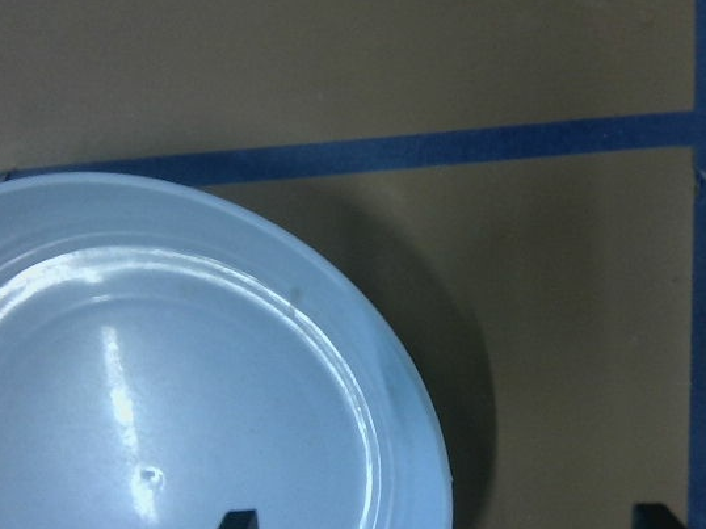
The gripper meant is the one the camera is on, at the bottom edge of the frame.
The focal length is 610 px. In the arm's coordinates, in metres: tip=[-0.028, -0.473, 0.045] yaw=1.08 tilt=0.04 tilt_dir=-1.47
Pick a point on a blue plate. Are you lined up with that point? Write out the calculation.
Blue plate: at (172, 406)
Spot straight below the gripper: (438, 481)
Error right in the image ≈ -0.086 m
Error up in the image ≈ 0.020 m
Image right, in the arm's axes = (cos(yaw), sin(yaw)) = (cos(1.08), sin(1.08)) = (0.471, 0.882)
Image up, in the arm's axes = (-sin(yaw), cos(yaw)) = (-0.882, 0.471)
Move = error right × image right + error up × image up = -0.086 × (0.471, 0.882) + 0.020 × (-0.882, 0.471) = (-0.058, -0.066) m
Target = tip + move = (-0.028, -0.473) + (-0.058, -0.066) = (-0.086, -0.539) m
Length of the move = √((-0.058)² + (-0.066)²) = 0.088 m
Lined up (within 0.02 m)? 0.088 ≥ 0.02, so no
